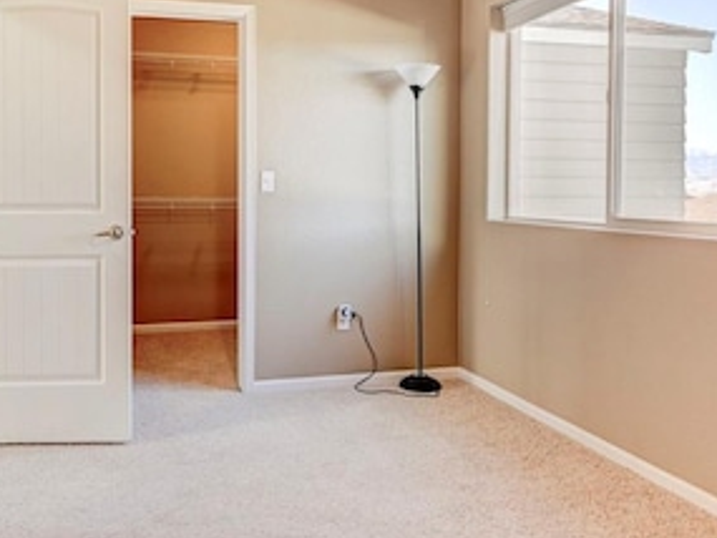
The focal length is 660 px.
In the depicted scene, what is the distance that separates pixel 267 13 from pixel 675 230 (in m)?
2.26

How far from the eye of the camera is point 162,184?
5217mm

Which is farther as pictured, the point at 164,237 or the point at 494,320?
the point at 164,237

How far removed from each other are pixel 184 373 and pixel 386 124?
197cm

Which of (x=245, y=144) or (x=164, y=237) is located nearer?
(x=245, y=144)

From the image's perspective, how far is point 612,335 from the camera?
302 cm

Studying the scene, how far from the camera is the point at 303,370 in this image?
12.6ft

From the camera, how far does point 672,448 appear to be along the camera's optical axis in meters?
2.77

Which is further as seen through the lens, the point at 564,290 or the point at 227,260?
the point at 227,260

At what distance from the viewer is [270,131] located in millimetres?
3595

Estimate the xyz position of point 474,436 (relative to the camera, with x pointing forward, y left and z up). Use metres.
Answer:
(3.25, -0.49, -0.74)

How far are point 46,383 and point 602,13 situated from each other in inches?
120

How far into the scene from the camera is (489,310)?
12.7ft

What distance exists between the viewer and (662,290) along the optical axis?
2.76 m

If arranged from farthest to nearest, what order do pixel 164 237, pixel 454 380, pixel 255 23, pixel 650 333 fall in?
pixel 164 237 → pixel 454 380 → pixel 255 23 → pixel 650 333

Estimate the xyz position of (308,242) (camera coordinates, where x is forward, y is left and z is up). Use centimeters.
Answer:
(376, 32, 17)

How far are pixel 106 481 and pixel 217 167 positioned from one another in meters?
3.28

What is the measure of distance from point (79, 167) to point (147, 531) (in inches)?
59.2

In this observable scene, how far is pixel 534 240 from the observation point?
348 cm

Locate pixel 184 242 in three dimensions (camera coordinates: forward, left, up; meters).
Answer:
(5.35, 1.48, 0.24)

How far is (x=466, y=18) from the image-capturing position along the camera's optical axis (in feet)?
12.8

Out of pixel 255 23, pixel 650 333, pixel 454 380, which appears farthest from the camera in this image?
pixel 454 380

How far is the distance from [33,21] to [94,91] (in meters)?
0.40
